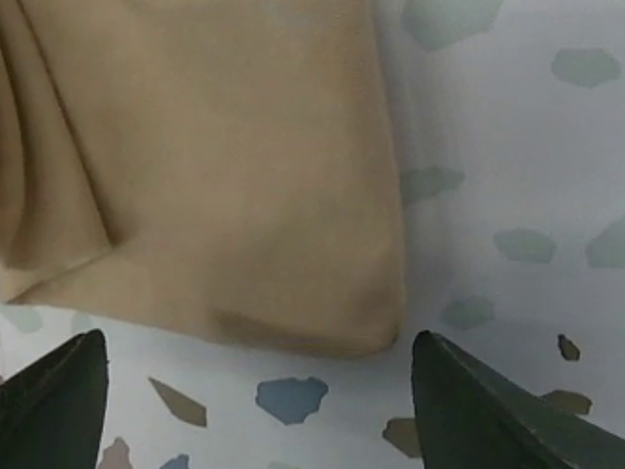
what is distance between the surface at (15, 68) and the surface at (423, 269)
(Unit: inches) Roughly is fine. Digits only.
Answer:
4
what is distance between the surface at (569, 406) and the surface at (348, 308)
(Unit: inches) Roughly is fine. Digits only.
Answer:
2
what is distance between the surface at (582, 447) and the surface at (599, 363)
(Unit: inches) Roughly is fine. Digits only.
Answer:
3
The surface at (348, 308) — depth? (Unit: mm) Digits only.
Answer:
148
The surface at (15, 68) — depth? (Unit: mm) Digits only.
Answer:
170
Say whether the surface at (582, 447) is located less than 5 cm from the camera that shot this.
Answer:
No.
